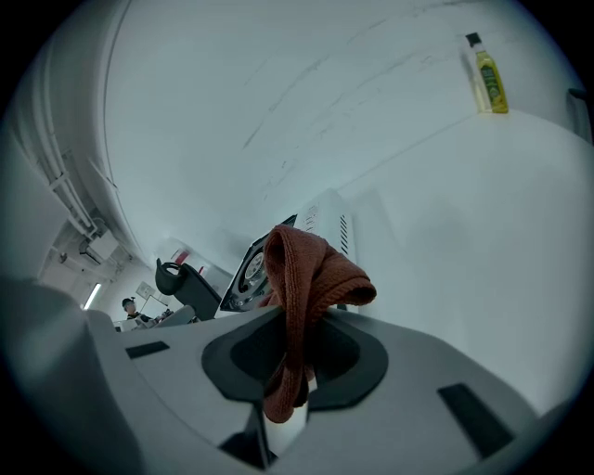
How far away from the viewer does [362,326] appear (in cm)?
6.7

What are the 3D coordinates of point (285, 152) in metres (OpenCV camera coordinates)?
(-0.040, -0.256, 0.383)

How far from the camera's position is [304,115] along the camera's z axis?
0.974 ft

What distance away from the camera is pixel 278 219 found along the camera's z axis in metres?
0.593

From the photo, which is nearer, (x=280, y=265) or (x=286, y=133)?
(x=280, y=265)

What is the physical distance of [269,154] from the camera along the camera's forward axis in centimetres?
39.5

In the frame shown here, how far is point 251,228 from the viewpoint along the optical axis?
2.223 feet

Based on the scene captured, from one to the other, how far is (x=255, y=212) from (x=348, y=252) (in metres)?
0.492

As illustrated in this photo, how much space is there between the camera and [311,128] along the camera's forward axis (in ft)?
1.047

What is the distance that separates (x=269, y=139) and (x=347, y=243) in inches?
14.68

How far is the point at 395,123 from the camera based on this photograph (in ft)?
0.835

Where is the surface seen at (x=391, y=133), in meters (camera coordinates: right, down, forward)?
(0.241, -0.273, 0.275)

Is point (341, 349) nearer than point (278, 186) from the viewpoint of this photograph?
Yes

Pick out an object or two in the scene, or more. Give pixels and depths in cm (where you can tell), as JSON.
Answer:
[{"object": "stove", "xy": [248, 270], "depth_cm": 32.4}, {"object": "cloth", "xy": [303, 277], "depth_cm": 8.4}, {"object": "bottle", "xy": [487, 82]}]

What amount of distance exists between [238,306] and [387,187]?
0.403m

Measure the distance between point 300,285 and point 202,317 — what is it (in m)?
1.062

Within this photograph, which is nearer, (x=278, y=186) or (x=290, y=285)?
(x=290, y=285)

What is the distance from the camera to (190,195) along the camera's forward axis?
1.966ft
